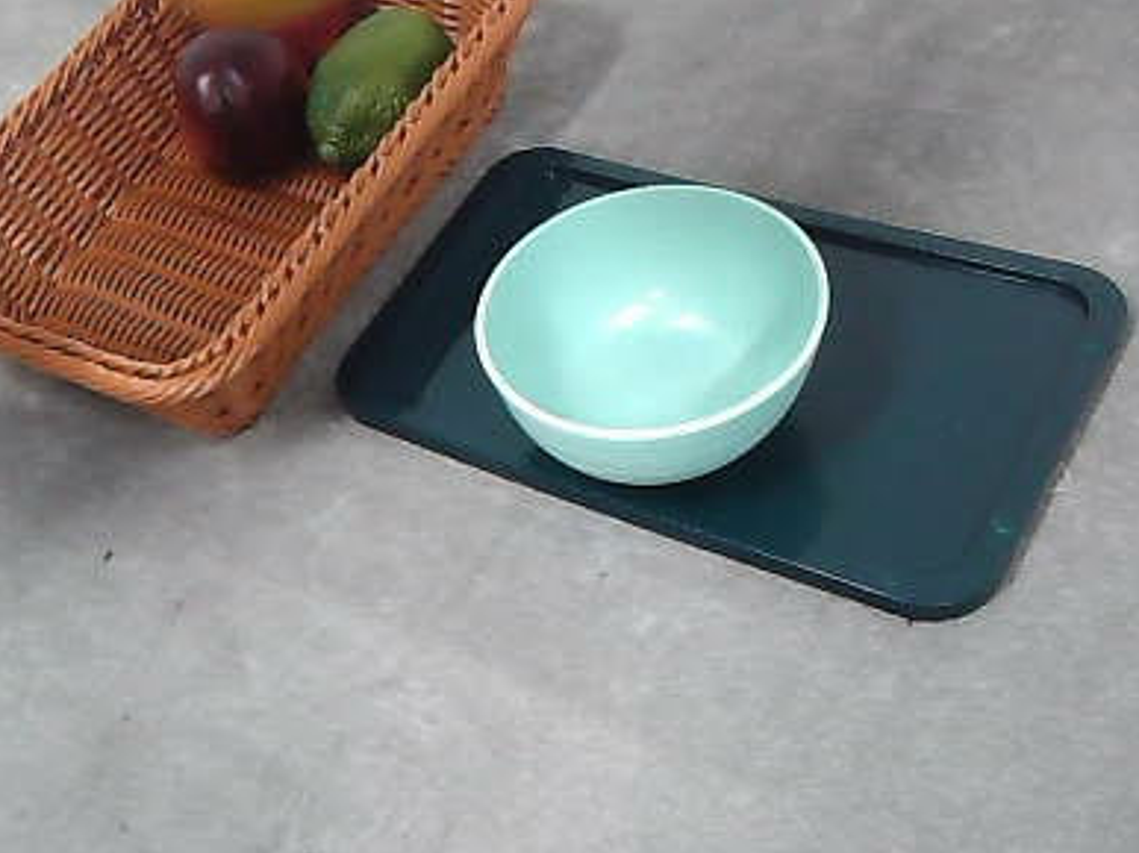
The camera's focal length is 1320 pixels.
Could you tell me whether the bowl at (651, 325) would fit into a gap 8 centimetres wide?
No.
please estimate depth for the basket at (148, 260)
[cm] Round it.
60 centimetres.
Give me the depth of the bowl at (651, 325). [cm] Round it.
51 centimetres.
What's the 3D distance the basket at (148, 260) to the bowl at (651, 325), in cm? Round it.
24 centimetres.
